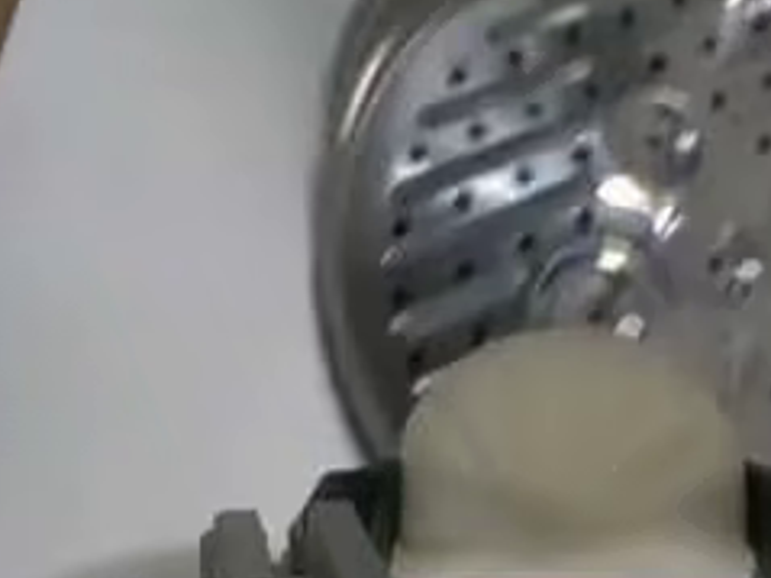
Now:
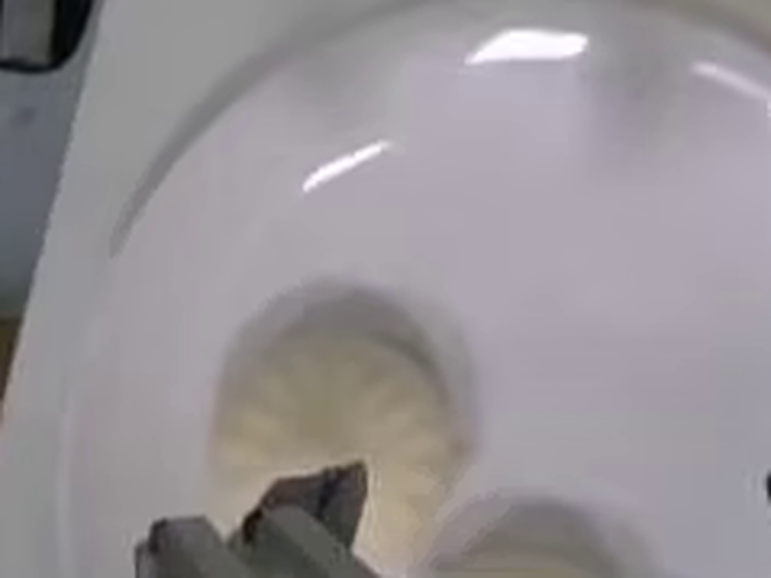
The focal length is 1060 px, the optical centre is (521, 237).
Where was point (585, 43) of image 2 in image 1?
out of view
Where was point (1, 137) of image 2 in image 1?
out of view
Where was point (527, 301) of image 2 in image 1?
out of view
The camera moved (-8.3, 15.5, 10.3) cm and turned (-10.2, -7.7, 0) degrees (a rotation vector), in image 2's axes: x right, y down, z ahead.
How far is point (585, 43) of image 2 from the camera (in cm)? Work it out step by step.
Same point in image 1: out of view, so can't triangulate
Depth by eye ≈ 37.4 cm
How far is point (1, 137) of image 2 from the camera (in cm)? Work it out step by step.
Same point in image 1: out of view, so can't triangulate
Depth by eye ≈ 89.3 cm
